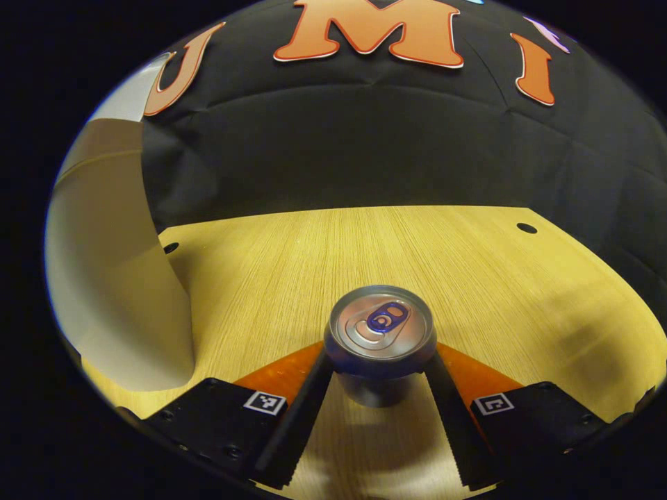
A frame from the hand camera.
i need the depth for the pop can near (380, 332) Answer: In camera coordinates, the pop can near (380, 332) has a depth of 4.2 inches.
i need the depth for the spot at pixel (429, 303) Answer: In camera coordinates, the spot at pixel (429, 303) has a depth of 9.9 inches.
i need the depth for the spot at pixel (462, 330) Answer: In camera coordinates, the spot at pixel (462, 330) has a depth of 8.2 inches.
i need the depth for the spot at pixel (310, 169) Answer: In camera coordinates, the spot at pixel (310, 169) has a depth of 16.3 inches.
i need the depth for the spot at pixel (354, 312) Answer: In camera coordinates, the spot at pixel (354, 312) has a depth of 4.6 inches.
i need the depth for the spot at pixel (407, 103) Answer: In camera coordinates, the spot at pixel (407, 103) has a depth of 12.0 inches.
whats closer to the camera the spot at pixel (445, 361) or the spot at pixel (356, 241) Answer: Of the spot at pixel (445, 361) and the spot at pixel (356, 241), the shallower in depth is the spot at pixel (445, 361).
